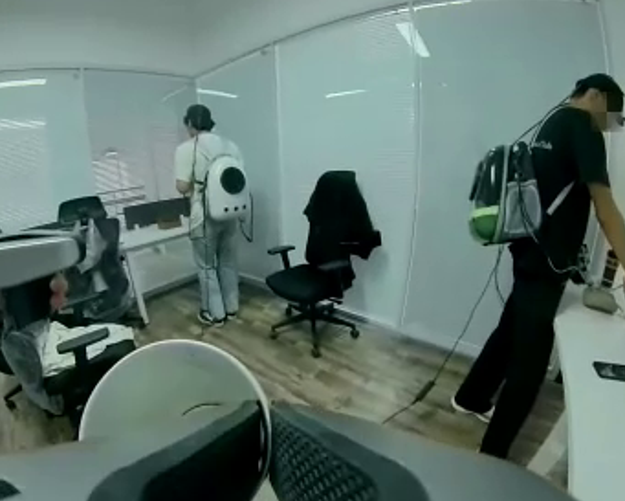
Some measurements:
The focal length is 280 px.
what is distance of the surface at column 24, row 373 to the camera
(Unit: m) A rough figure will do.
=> 0.7 meters.
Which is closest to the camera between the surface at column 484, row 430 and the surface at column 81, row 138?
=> The surface at column 484, row 430.
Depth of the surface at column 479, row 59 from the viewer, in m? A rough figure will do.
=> 1.5 meters.
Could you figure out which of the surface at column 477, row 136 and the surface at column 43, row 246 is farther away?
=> The surface at column 477, row 136.
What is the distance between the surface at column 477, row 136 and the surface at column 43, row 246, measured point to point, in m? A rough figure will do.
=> 2.0 meters.
